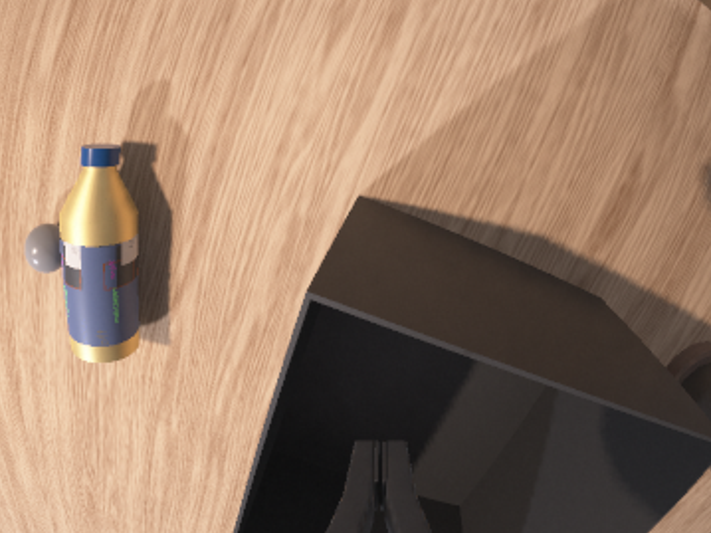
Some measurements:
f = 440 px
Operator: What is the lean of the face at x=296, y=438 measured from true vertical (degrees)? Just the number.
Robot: 90
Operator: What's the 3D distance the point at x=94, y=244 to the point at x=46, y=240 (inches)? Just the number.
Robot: 3.1
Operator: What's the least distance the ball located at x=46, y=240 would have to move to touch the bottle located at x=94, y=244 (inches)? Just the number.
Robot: 0.7
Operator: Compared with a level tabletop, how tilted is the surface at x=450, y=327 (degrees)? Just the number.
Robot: 90
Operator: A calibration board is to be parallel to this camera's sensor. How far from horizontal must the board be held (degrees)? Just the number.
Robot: 20
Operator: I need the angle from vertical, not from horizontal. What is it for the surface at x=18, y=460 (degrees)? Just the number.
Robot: 90
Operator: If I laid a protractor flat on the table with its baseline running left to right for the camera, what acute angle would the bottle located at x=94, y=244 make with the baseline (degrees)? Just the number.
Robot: 79
